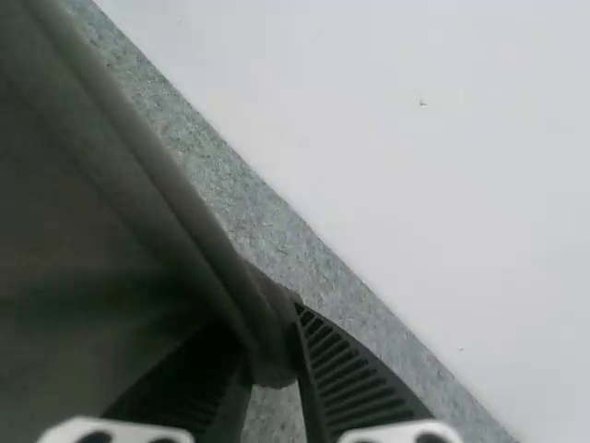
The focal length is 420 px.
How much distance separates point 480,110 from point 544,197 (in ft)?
0.251

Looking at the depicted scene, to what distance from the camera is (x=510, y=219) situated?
11.49 inches

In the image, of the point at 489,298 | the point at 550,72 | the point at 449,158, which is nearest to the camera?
the point at 550,72

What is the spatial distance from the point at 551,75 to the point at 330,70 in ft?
0.402

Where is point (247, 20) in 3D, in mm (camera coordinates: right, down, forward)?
(-27, -122, 258)

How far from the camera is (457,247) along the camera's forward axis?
0.323 m

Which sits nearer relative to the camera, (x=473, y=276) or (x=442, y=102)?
(x=442, y=102)

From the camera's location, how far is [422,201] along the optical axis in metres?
0.305

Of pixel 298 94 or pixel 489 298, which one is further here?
pixel 489 298

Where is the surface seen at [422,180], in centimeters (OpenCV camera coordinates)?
(9.2, -2.7, 29.4)

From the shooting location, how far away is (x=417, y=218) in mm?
317

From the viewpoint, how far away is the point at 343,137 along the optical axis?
290mm

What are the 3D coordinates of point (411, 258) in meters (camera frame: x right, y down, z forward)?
(0.099, 0.033, 0.344)

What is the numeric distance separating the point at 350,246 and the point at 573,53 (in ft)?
0.643

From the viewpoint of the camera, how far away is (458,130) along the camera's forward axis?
0.863 feet

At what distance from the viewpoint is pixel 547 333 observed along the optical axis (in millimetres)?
344

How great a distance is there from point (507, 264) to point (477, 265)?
21 millimetres

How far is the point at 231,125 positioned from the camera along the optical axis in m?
0.303

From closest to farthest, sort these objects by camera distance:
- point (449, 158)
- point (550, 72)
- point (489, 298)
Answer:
point (550, 72) → point (449, 158) → point (489, 298)

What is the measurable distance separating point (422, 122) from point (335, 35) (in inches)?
3.03

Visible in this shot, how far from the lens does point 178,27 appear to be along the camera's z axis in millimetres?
271

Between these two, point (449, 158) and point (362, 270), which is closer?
point (449, 158)

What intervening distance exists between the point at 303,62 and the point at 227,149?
83 millimetres
